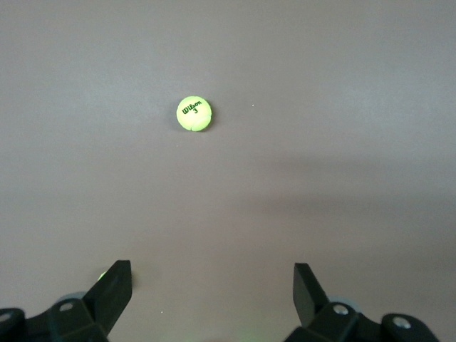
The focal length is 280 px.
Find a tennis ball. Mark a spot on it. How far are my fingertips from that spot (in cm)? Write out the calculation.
Where the fingertips would meet: at (212, 278), depth ≈ 16.4 cm
Tennis ball: at (194, 112), depth ≈ 52.6 cm
Forward = object depth - fingertip depth = 52.6 - 16.4 = 36.2 cm
Right of the fingertips ≈ -5.8 cm
Down from the fingertips ≈ -18.0 cm
Distance = √(forward² + right² + down²) = √(36.2² + (-5.8)² + (-18.0)²) = 40.8 cm
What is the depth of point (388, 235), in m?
0.637
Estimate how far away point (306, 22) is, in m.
0.559
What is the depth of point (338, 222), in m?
0.631
